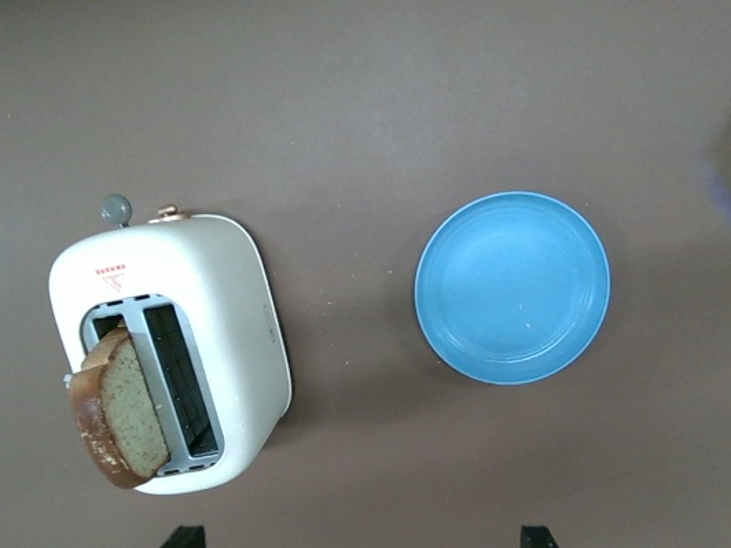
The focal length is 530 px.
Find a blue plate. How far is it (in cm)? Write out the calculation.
Position in the image: (511, 278)
Edges: (415, 287), (609, 287)
Apparent size = 609 - 415 = 194 px
Actual size ≈ 19.7 cm
Depth = focal length · actual size / apparent size = 530 · 19.7 / 194 = 53.8 cm
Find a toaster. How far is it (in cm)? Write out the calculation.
Position in the image: (182, 275)
Edges: (140, 225), (214, 485)
Apparent size = √((214 - 140)² + (485 - 225)²) = 270 px
Actual size ≈ 21.7 cm
Depth = focal length · actual size / apparent size = 530 · 21.7 / 270 = 42.6 cm
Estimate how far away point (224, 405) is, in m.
0.426
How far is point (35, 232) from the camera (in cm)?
55.0
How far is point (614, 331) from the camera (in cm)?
57.2
